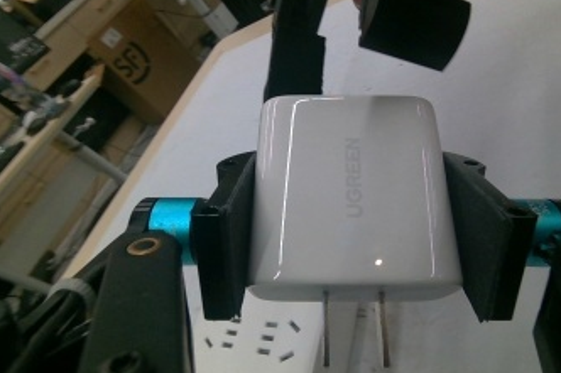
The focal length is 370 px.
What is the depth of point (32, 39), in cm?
235.3
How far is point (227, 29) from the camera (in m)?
3.603
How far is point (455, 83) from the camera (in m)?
0.272
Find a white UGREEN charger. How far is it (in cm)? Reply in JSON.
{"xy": [355, 240], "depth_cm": 8.8}
